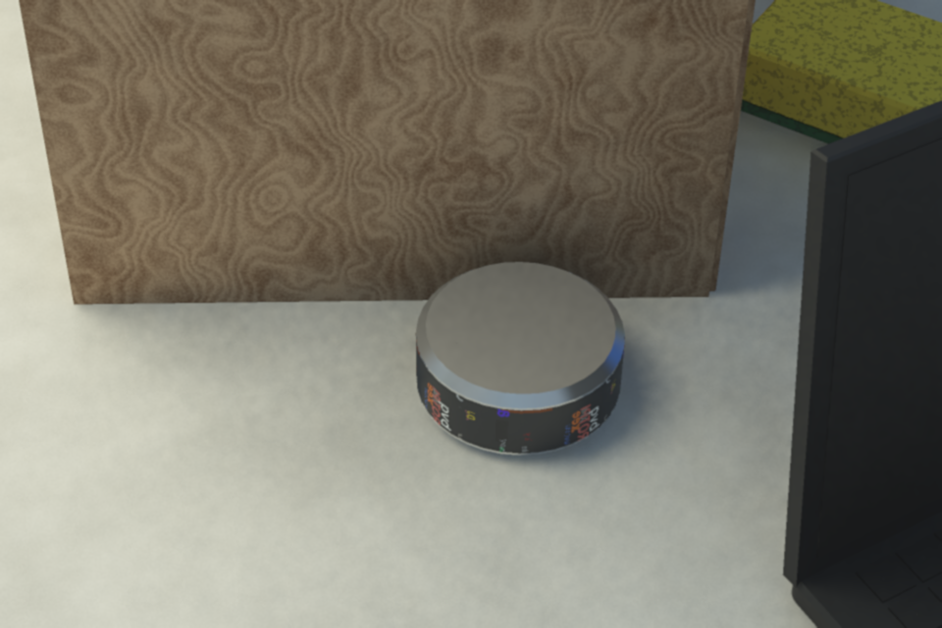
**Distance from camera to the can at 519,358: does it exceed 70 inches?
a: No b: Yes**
a

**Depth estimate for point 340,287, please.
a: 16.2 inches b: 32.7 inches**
b

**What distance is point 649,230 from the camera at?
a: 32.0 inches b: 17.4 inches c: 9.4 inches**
a

